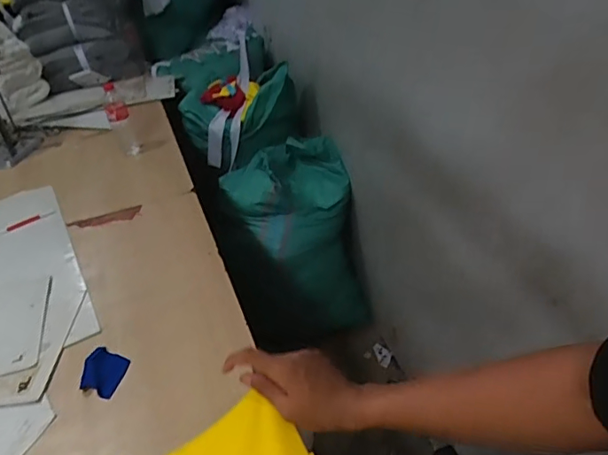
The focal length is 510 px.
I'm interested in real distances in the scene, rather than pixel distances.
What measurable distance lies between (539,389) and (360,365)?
1390mm

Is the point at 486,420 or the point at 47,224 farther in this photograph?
the point at 47,224

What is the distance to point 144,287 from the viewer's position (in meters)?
1.08

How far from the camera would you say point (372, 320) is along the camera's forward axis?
6.308 feet

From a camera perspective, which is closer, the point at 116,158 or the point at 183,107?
the point at 116,158

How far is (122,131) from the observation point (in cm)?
170.1

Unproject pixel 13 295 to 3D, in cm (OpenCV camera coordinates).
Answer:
(-63.5, 14.8, 110.9)

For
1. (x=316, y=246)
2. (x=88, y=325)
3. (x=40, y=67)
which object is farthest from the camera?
(x=40, y=67)

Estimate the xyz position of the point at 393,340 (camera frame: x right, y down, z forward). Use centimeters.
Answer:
(33.8, 42.4, 190.3)

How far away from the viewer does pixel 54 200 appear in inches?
54.59

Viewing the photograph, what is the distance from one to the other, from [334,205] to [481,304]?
0.76m

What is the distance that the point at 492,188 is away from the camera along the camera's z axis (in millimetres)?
984

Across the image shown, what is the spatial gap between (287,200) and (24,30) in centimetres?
134.2

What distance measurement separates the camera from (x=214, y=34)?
2559mm

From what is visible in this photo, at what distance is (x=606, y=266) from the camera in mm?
761

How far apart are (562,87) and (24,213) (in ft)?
4.19

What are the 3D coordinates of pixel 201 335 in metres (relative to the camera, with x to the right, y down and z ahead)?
(-0.198, 0.208, 0.981)

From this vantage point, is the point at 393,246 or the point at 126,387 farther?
the point at 393,246

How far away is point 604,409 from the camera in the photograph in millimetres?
344

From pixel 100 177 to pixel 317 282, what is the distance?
0.82 meters

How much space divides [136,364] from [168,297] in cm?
17.0

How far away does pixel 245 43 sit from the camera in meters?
2.48

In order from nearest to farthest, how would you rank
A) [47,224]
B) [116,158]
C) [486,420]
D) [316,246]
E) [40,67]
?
[486,420] → [47,224] → [116,158] → [316,246] → [40,67]
